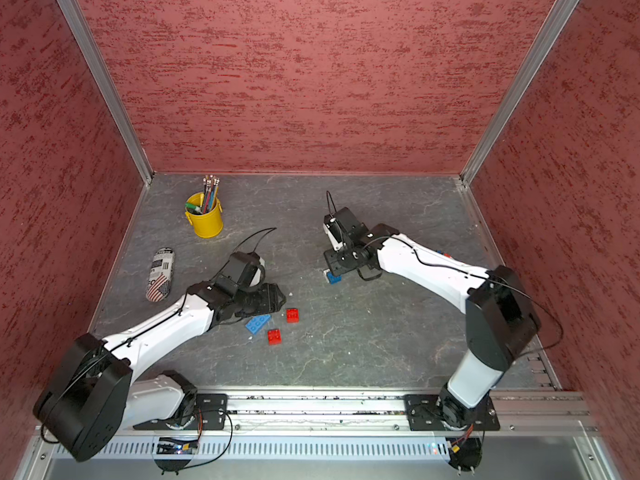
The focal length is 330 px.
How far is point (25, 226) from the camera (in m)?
0.70
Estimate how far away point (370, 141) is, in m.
1.15
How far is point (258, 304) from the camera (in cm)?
75.7
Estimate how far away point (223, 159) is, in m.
1.22
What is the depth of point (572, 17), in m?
0.81
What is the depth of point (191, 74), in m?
0.96
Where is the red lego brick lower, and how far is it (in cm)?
(274, 338), 85.0 cm
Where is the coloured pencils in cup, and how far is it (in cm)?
(211, 183), 97.0 cm
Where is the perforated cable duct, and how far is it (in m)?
(224, 450), 0.701 m
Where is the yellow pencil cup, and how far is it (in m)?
(209, 225), 1.025 m
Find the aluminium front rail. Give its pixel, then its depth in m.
(551, 411), 0.772 m
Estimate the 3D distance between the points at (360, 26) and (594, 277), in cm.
80.1
